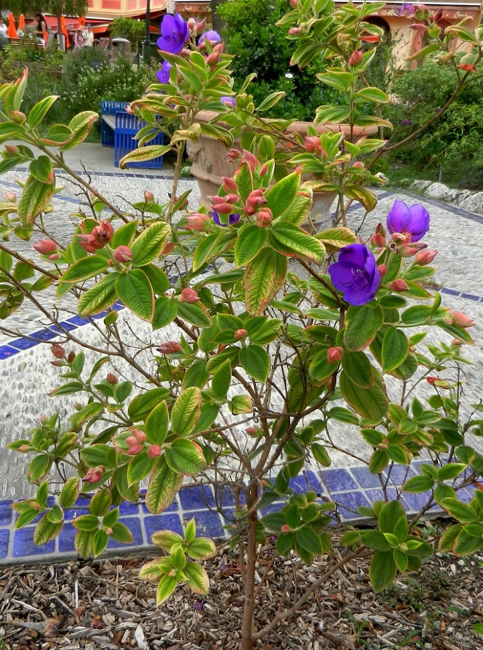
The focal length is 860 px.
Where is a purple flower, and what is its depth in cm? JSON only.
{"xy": [356, 274], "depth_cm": 116.8}
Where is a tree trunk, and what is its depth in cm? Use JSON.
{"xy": [249, 583], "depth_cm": 150.9}
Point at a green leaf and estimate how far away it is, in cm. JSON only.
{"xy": [263, 279], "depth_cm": 114.7}
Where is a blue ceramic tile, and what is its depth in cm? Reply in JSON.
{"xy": [29, 545], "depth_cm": 174.3}
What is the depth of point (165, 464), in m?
1.206
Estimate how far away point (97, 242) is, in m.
1.145
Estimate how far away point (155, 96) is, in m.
1.448
